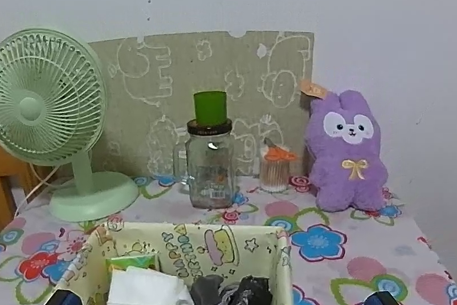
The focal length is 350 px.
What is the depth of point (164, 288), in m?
0.307
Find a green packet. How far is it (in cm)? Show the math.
Position in the image: (143, 259)
Endpoints: (106, 261), (158, 261)
Size in the image = 158 − 106 = 52 px
True size ≈ 5.3 cm
Depth = focal length × true size / size in the image = 350 × 5.3 / 52 = 35.7 cm
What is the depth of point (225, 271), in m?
0.359
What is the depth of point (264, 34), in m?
0.580
